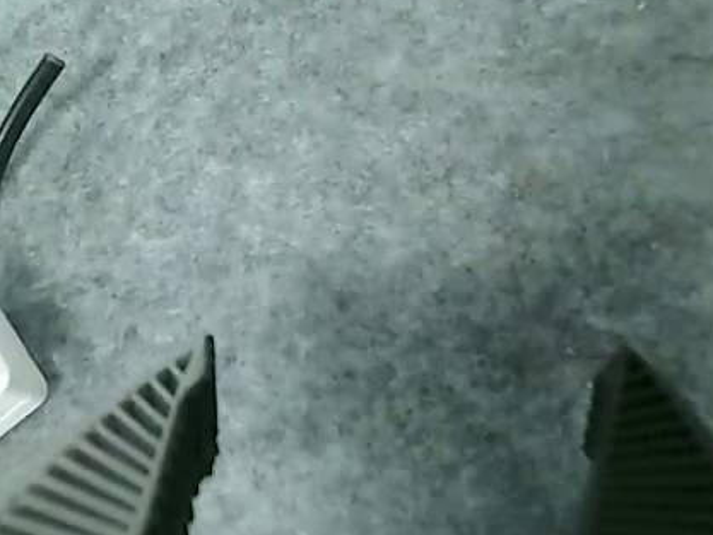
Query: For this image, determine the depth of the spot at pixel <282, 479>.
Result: The spot at pixel <282, 479> sits about 143 millimeters away.
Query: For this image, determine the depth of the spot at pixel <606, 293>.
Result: The spot at pixel <606, 293> sits about 139 millimeters away.
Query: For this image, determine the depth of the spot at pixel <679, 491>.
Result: The spot at pixel <679, 491> sits about 92 millimeters away.
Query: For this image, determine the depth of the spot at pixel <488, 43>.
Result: The spot at pixel <488, 43> sits about 151 millimeters away.
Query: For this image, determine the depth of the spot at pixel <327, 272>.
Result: The spot at pixel <327, 272> sits about 149 millimeters away.
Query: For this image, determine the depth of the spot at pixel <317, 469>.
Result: The spot at pixel <317, 469> sits about 143 millimeters away.
